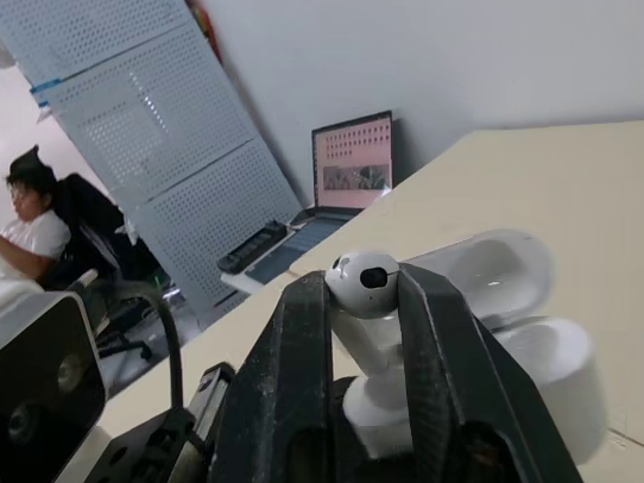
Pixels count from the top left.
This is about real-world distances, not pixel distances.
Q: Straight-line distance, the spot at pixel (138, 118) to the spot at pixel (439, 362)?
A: 1323 mm.
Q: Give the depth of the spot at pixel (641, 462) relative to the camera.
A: 234 mm.
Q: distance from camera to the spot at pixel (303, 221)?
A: 1157 mm.
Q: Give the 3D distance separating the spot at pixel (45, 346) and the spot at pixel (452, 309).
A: 101 mm.
